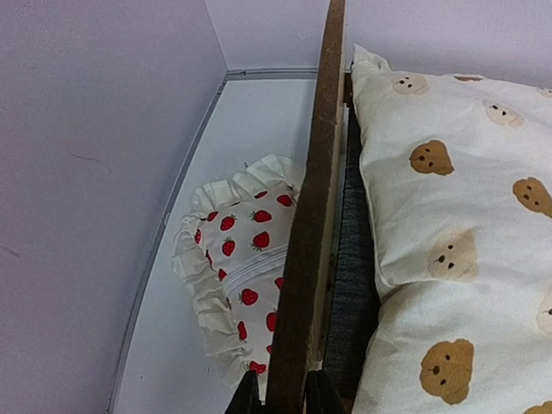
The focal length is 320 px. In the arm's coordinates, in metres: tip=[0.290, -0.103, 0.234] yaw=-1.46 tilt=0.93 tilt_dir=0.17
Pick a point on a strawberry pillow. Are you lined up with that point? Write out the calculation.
Strawberry pillow: pixel (233, 235)
Spot straight below the gripper: (291, 385)
Gap right in the image ≈ -0.085 m
Gap up in the image ≈ 0.157 m
Image right, in the arm's axes = (cos(yaw), sin(yaw)) = (cos(-1.46), sin(-1.46)) = (0.111, -0.994)
Image up, in the arm's axes = (-sin(yaw), cos(yaw)) = (0.994, 0.111)
Move = gap right × image right + gap up × image up = -0.085 × (0.111, -0.994) + 0.157 × (0.994, 0.111) = (0.147, 0.102) m
Goal = tip + move = (0.290, -0.103) + (0.147, 0.102) = (0.437, -0.001) m
Length of the move = √(0.147² + 0.102²) = 0.179 m
Lined up (within 0.02 m)? 0.179 ≥ 0.02, so no
